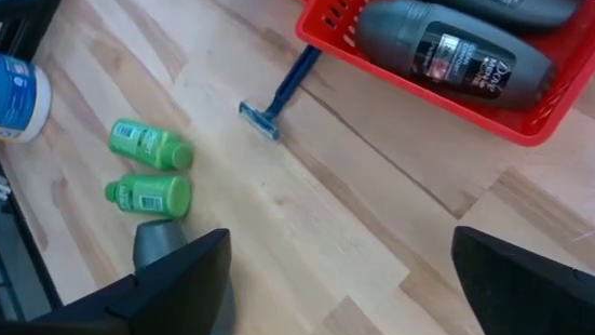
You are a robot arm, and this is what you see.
1. If this photo were rotated 360 degrees, which side would the black bottle at (x=428, y=42) be on, right or left?
right
2. If the camera rolled a full turn around its lens axis, which side of the image would the green bottle at (x=153, y=146) be on, left or right?
left
3. From the camera's view, which of the two is not the rightmost: the black bottle at (x=428, y=42) or the green bottle at (x=153, y=146)?
the green bottle
4. Starting a slow downward pan at the top of the picture, which would a viewer see before the other: the green bottle at (x=153, y=146) or the black bottle at (x=428, y=42)?
the black bottle
